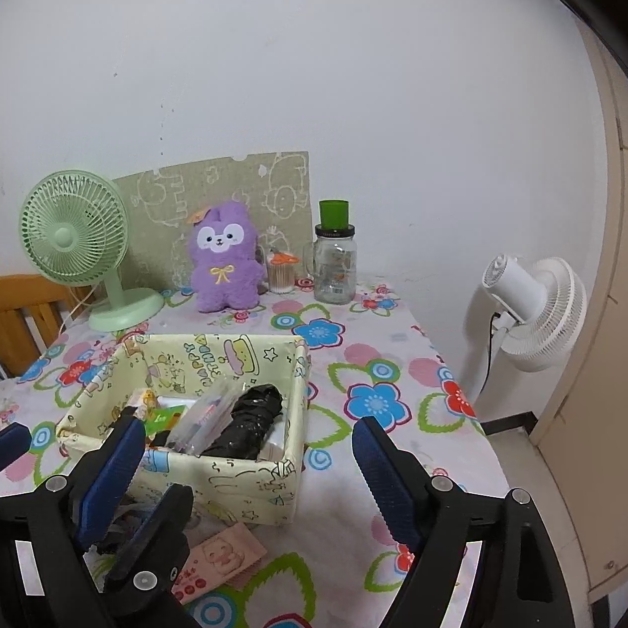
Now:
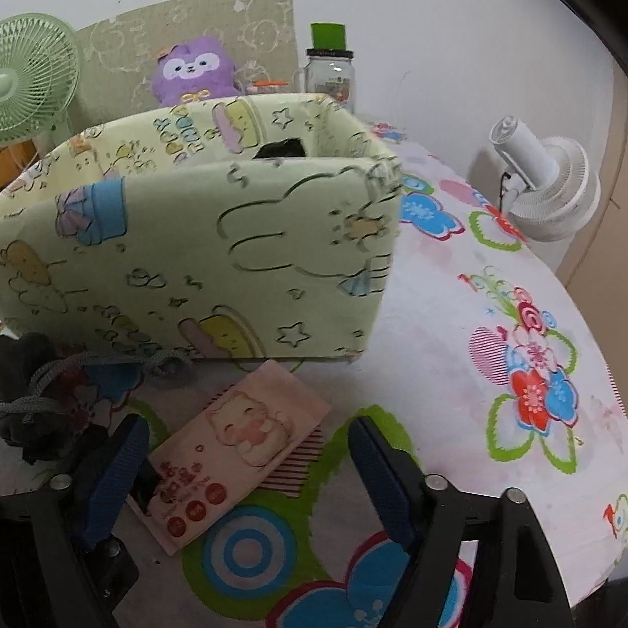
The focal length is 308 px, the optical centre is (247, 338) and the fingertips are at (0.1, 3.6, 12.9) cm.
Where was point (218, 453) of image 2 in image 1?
[204, 565]
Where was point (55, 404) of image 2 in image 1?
[119, 528]
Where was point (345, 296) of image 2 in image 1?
[272, 504]
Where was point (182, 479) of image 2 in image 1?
[185, 574]
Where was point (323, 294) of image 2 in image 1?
[261, 503]
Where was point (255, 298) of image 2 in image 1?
[228, 501]
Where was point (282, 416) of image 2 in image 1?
[240, 552]
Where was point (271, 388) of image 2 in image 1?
[237, 537]
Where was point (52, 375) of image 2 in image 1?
[120, 514]
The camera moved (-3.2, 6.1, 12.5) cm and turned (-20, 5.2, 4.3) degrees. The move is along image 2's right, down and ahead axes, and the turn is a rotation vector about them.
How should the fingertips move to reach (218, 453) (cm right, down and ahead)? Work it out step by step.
Same point in image 1: (204, 565)
Lens distortion: too large to triangulate
Estimated depth ≈ 11.8 cm
Right of the camera ≈ -1.2 cm
Down from the camera ≈ 4.6 cm
Offset = (right, down, depth) − fingertips = (-1.2, 4.6, 11.8) − (0.1, 3.6, 12.9) = (-1.3, 1.0, -1.1) cm
Between the fingers? yes
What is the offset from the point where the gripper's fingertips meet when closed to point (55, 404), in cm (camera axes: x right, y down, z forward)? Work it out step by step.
Same point in image 1: (119, 528)
Lens distortion: too large to triangulate
Estimated depth ≈ 11.9 cm
Right of the camera ≈ -8.8 cm
Down from the camera ≈ 3.1 cm
Offset = (right, down, depth) − fingertips = (-8.8, 3.1, 11.9) − (0.1, 3.6, 12.9) = (-8.9, -0.5, -1.0) cm
Between the fingers? no
